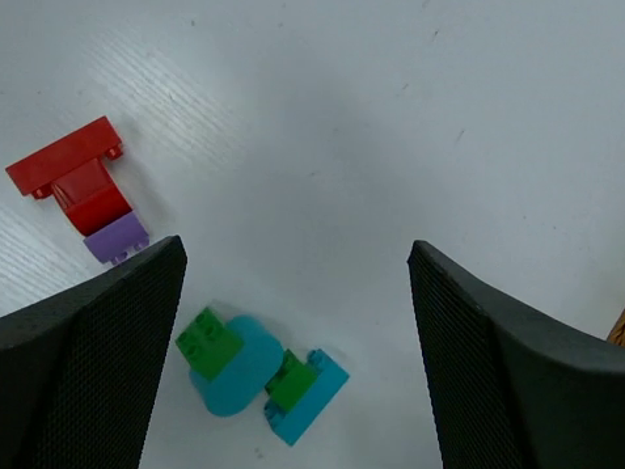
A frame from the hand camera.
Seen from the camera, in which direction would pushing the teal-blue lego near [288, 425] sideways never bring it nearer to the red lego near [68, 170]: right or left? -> right
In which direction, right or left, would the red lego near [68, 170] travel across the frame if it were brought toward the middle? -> right
